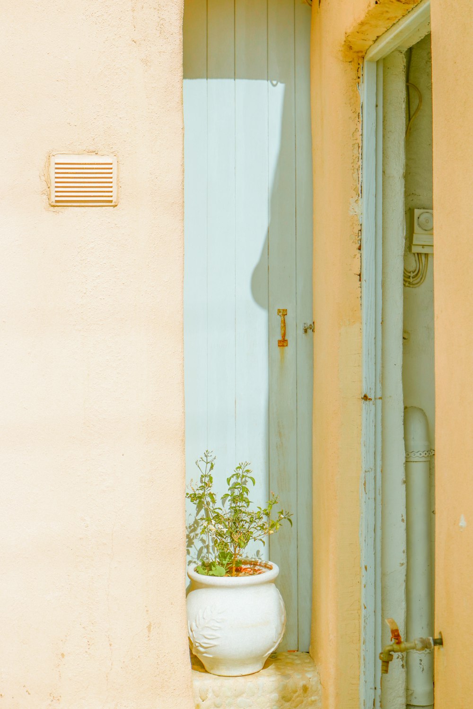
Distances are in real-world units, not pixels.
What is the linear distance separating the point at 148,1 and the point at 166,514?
71.0 inches

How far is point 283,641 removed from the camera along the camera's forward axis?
3268mm

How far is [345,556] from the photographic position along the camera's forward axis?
9.65 feet

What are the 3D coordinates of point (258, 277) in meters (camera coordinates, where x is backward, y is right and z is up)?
(-3.29, 0.10, 0.34)

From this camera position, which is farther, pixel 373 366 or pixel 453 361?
pixel 373 366

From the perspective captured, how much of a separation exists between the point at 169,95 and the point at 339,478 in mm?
1572

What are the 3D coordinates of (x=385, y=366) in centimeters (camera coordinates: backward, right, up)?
(-299, 60, -5)

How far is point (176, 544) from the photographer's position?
2604 millimetres

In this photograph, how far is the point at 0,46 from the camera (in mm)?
2549

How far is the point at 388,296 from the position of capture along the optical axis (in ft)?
9.83

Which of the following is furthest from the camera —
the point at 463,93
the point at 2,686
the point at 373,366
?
the point at 373,366

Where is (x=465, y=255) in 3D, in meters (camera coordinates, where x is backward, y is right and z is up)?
(-1.75, 0.54, 0.23)

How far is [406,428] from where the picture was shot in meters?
3.15

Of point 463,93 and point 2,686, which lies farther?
point 2,686

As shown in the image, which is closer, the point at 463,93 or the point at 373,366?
the point at 463,93

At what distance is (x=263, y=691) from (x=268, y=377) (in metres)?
1.28

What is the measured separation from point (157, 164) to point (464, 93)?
1186 millimetres

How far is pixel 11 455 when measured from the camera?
2.54 meters

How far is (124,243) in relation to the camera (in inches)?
102

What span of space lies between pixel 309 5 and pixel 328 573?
2.46m

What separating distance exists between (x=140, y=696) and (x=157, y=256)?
1513 mm

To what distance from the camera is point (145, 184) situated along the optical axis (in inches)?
103

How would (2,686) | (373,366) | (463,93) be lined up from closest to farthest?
1. (463,93)
2. (2,686)
3. (373,366)
